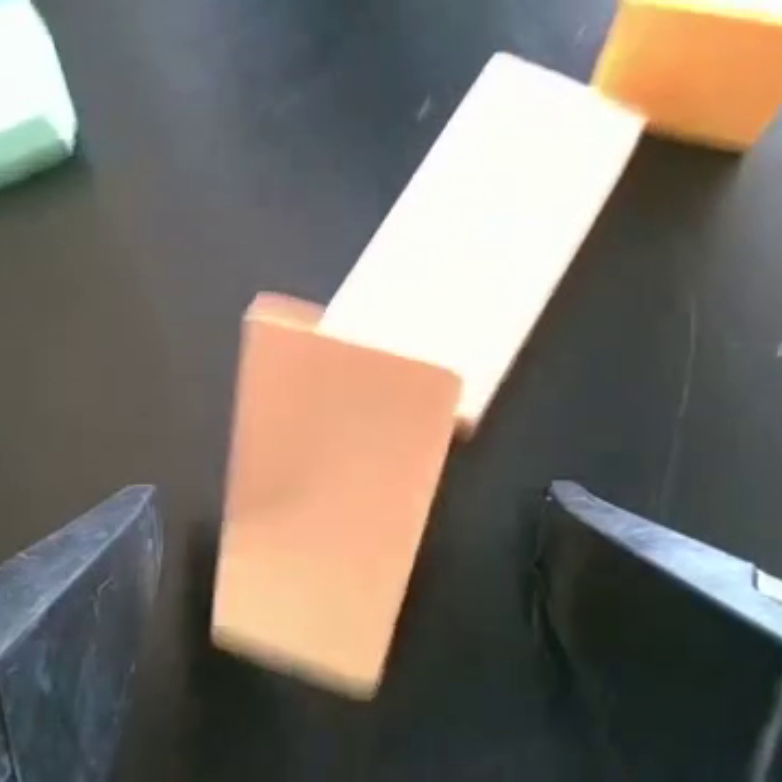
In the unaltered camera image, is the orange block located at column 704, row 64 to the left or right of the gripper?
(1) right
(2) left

(1)

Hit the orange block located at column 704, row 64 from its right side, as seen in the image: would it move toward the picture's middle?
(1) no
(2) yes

(2)

